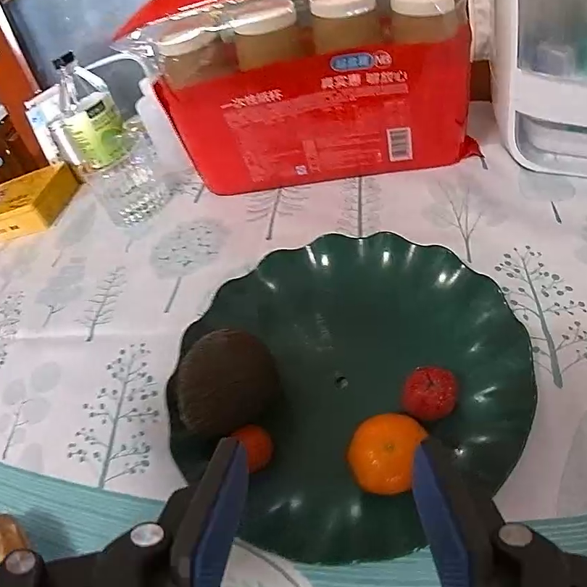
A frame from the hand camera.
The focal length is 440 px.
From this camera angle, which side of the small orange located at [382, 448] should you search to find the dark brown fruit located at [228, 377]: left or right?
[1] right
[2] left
2
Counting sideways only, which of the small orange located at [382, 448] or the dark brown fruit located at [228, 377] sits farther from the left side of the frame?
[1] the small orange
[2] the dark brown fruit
1
